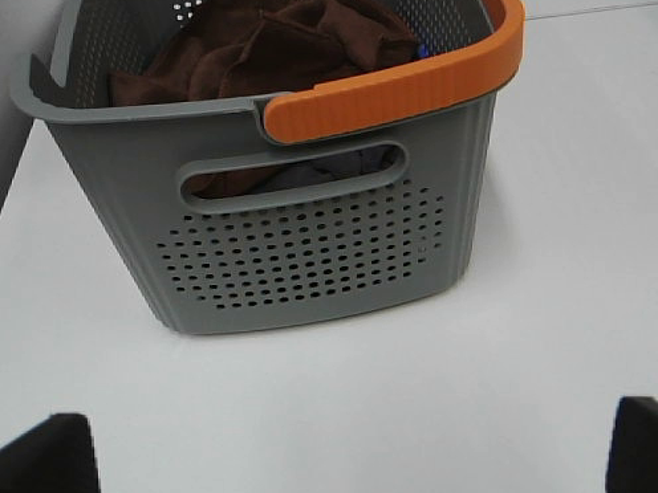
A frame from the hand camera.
If I want the fingers aimed exactly at the towel at x=276, y=51, how do I shift them without going forward (m)?
0.046 metres to the left, 0.059 metres up
What's the forward offset of the towel at x=276, y=51 from the fingertips along the tool axis (m)?
0.405 metres
how far r the fingers from the grey basket at x=311, y=271
In m, please.
0.286 metres
